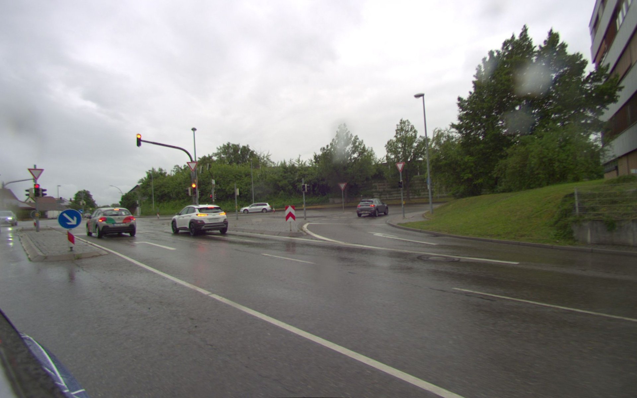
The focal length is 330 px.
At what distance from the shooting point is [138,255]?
10220 millimetres

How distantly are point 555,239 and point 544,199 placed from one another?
3.01m

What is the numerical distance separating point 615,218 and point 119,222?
1978cm

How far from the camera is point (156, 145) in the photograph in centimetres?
2423

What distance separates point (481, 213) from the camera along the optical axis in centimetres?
1592

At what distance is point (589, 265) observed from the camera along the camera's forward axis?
1019cm

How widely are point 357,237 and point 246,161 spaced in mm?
59895

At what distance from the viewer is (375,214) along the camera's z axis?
2730 centimetres

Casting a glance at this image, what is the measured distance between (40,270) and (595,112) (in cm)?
2711

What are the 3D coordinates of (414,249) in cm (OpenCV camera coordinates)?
(334, 166, 1089)

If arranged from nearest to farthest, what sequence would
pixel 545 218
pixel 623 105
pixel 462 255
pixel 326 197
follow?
pixel 462 255 → pixel 545 218 → pixel 623 105 → pixel 326 197

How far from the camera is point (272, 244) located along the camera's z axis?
42.9ft

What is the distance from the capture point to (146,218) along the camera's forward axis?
60314 mm

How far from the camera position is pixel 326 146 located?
4971cm

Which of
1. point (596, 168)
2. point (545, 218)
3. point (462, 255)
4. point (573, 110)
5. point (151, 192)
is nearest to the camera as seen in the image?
point (462, 255)

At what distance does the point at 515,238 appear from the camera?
1184cm

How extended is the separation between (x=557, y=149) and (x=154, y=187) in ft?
205

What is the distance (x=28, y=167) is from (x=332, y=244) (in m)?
20.8

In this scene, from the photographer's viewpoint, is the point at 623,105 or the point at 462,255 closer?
the point at 462,255

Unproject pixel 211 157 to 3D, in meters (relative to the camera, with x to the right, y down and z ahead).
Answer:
(-21.59, -8.35, 70.07)

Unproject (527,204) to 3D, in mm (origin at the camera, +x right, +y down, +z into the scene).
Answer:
(8848, 273, 13724)

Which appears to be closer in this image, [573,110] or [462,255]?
[462,255]

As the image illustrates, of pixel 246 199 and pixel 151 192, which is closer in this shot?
pixel 246 199
